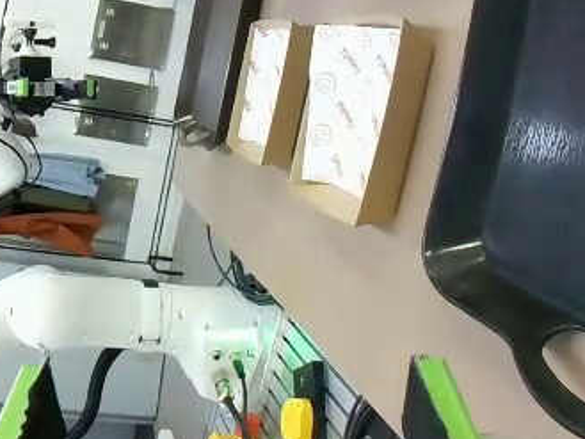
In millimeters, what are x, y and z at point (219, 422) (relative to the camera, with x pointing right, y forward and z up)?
(-110, 981, -320)

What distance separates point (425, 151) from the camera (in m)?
0.409

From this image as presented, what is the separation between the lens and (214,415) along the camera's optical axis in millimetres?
997

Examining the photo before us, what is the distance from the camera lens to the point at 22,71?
0.840 meters

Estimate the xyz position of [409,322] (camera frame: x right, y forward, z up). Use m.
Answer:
(0.075, 0.403, -0.065)

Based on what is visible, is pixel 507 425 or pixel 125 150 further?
pixel 125 150

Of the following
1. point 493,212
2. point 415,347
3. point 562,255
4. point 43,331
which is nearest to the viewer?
point 562,255

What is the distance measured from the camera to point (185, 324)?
958 millimetres

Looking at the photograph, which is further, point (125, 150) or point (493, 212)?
point (125, 150)

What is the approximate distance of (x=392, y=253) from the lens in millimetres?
435

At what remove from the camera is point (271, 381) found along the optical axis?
0.917 meters

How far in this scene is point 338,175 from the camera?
490 millimetres

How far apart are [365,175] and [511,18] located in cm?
15.3

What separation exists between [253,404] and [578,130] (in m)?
0.757

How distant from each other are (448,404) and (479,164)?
0.246 metres

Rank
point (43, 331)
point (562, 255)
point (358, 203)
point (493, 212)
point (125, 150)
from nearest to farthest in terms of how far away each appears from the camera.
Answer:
point (562, 255) → point (493, 212) → point (358, 203) → point (43, 331) → point (125, 150)

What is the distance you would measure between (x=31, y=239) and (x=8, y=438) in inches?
159.21

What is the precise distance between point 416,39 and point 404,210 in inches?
4.47

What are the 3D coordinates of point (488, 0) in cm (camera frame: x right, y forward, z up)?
(10.9, 32.8, 11.7)

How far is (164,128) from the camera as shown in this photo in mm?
4170

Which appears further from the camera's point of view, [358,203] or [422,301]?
[358,203]

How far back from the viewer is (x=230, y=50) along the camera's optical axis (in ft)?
2.598

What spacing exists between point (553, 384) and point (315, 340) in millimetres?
288
